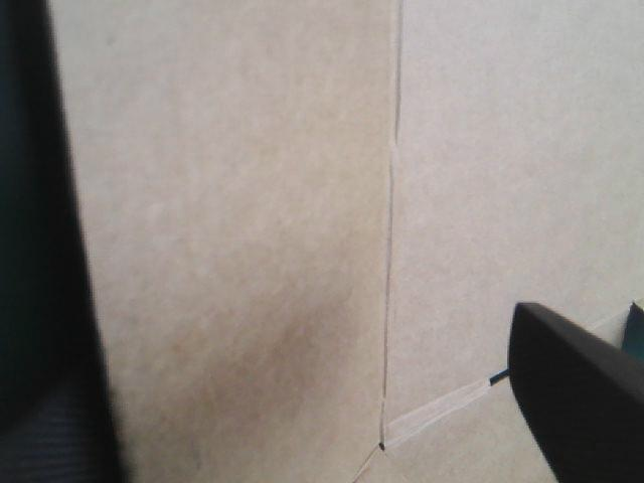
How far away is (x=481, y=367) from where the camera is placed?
0.210m

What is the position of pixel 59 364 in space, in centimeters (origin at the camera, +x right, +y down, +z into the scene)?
(-4.8, 2.8, 9.5)

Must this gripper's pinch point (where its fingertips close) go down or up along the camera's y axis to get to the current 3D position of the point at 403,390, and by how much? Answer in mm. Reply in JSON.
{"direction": "down", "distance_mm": 32}

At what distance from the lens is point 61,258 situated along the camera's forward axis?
3.86 inches

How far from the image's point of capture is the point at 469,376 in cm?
20.6

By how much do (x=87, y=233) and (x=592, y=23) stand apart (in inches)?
7.35

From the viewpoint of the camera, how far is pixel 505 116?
0.171m

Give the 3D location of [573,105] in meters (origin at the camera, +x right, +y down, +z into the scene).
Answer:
(0.098, -0.043, 0.193)

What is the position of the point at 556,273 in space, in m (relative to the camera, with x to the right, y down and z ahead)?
(0.107, 0.026, 0.225)

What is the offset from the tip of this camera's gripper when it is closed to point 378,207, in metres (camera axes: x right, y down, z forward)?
(0.016, -0.034, 0.022)

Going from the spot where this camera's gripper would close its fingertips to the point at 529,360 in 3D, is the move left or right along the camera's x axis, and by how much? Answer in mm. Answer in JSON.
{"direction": "right", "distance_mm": 45}

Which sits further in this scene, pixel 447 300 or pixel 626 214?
pixel 626 214

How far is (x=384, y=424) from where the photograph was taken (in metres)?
0.180

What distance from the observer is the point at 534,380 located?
108 mm

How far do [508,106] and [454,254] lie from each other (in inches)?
2.12

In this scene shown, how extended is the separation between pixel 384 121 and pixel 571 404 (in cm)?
7.8

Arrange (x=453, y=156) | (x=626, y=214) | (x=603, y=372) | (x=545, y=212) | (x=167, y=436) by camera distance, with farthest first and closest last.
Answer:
(x=626, y=214) → (x=545, y=212) → (x=453, y=156) → (x=167, y=436) → (x=603, y=372)

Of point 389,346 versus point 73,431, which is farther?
point 389,346

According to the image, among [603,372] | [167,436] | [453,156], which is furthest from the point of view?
[453,156]

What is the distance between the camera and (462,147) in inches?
6.41

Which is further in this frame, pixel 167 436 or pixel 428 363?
pixel 428 363

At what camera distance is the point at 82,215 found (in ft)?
0.292

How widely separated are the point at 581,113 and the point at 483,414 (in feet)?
0.440

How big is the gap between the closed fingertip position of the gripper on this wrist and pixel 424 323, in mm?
69

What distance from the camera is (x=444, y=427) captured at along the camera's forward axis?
20.6 centimetres

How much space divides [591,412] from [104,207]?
0.094m

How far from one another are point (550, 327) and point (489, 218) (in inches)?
3.40
